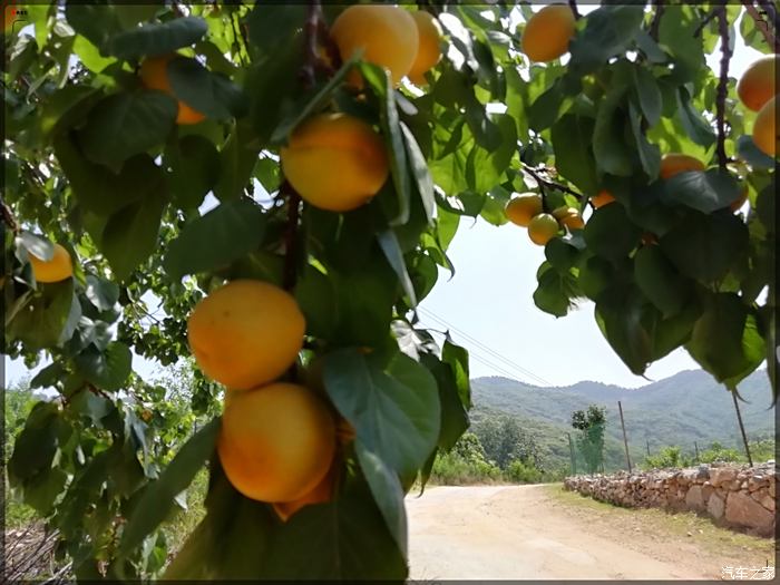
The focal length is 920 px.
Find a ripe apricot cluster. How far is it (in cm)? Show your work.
Position in the image: (259, 402)
Edge pixels: (230, 282), (296, 509)
Size in the image = √((296 − 230)² + (509 − 282)²) = 236 px
True size ≈ 9.3 cm
Depth = focal length × true size ÷ size in the image = 920 × 9.3 ÷ 236 = 36.3 cm
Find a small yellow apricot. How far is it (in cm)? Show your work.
Position in the image: (245, 333)
Edge pixels: (192, 350), (302, 315)
Size in the image = √((302 − 192)² + (350 − 315)²) = 115 px
True size ≈ 4.5 cm
Depth = focal length × true size ÷ size in the image = 920 × 4.5 ÷ 115 = 36.0 cm
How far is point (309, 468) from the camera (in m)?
0.362
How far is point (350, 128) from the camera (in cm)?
36.5
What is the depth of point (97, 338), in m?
0.444
